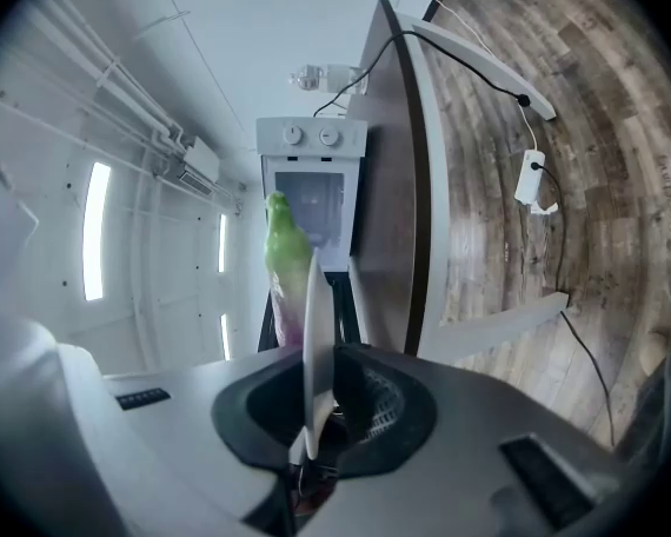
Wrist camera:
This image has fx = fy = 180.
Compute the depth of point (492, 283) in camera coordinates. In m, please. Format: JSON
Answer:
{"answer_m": 0.752}
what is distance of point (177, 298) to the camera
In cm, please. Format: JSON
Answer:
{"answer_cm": 263.3}
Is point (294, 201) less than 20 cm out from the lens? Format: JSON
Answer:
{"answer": false}
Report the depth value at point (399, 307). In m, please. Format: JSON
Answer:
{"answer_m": 0.258}
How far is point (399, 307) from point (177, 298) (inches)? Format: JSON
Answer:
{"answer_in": 152.7}
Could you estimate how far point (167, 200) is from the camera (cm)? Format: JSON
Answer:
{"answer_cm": 218.5}
